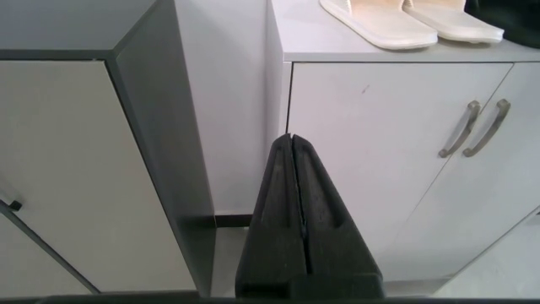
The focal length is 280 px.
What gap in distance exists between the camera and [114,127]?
0.36 meters

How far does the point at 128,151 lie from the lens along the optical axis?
38.5 centimetres

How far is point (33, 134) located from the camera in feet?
1.17

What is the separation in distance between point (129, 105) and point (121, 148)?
0.07 meters

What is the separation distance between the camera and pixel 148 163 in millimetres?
397

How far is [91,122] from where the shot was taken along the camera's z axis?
13.78 inches

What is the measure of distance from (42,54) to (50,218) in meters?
0.30

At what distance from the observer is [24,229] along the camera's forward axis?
47.5 cm

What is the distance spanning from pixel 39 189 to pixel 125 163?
15.4cm

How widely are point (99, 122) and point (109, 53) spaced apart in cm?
9.4

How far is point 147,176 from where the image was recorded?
1.367 feet

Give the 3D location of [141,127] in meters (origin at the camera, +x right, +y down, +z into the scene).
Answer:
(-0.171, -0.038, 0.366)

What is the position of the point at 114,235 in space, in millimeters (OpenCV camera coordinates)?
(-292, 149, 515)

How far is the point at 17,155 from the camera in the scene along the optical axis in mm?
376

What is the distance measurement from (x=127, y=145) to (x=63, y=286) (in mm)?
493

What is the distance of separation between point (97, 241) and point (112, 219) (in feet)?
0.29

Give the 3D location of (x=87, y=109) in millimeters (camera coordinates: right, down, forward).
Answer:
(-225, -58, 337)

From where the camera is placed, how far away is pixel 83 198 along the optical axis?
0.44m
